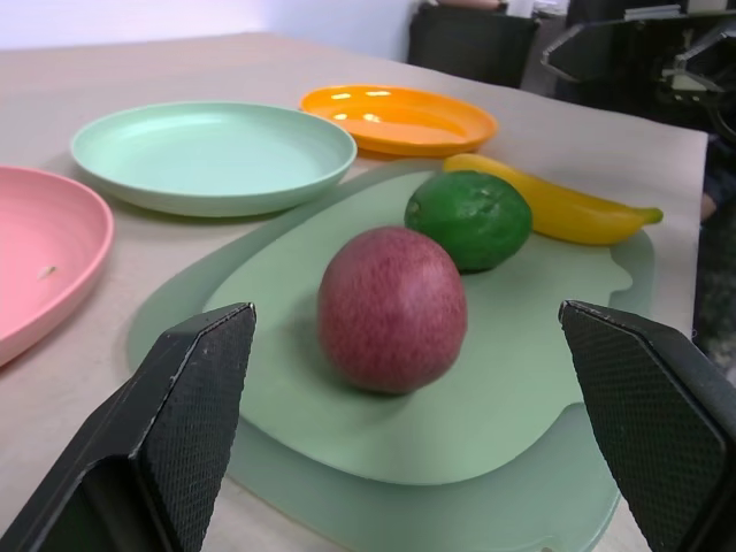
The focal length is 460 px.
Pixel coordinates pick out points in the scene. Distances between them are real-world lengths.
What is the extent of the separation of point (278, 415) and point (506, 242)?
0.14 m

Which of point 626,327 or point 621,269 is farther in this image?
point 621,269

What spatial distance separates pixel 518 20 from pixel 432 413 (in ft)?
3.59

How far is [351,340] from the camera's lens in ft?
0.49

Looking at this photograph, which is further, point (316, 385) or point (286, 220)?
point (286, 220)

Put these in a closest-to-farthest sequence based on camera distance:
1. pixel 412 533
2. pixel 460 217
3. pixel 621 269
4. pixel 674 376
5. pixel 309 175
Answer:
pixel 674 376
pixel 412 533
pixel 460 217
pixel 621 269
pixel 309 175

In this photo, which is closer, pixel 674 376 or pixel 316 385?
pixel 674 376

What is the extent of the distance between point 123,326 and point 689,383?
19.8 cm

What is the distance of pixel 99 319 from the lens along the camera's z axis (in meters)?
0.20

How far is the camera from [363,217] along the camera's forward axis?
0.959ft

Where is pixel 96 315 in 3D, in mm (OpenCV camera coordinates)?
(-119, 17, 197)

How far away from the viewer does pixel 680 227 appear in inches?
12.78

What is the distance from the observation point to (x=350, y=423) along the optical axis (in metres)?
0.16

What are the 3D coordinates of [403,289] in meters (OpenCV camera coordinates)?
(0.011, 0.004, 0.149)

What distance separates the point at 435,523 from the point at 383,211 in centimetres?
20.7

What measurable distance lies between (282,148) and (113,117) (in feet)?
0.42

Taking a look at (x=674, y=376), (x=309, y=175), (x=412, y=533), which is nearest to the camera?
(x=674, y=376)

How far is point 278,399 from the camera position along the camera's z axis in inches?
6.58

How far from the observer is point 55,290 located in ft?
0.68

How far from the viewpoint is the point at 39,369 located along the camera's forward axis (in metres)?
0.17

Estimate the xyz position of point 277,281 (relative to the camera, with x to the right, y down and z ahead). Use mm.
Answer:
(-45, 2, 226)

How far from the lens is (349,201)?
0.31 m

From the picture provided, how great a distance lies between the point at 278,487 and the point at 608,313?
10.7 cm
